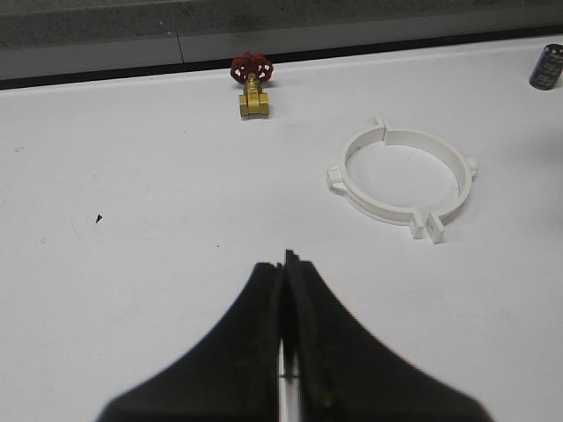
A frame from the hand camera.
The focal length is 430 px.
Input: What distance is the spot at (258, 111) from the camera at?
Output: The spot at (258, 111) sits about 50.2 centimetres away.
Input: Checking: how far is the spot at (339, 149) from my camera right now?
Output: About 47.3 centimetres.
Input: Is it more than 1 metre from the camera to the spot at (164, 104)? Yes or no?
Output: no
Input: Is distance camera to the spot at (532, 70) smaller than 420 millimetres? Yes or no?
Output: no
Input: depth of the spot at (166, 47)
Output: Close to 54.6 centimetres.
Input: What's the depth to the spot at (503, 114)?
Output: Roughly 50.0 centimetres.
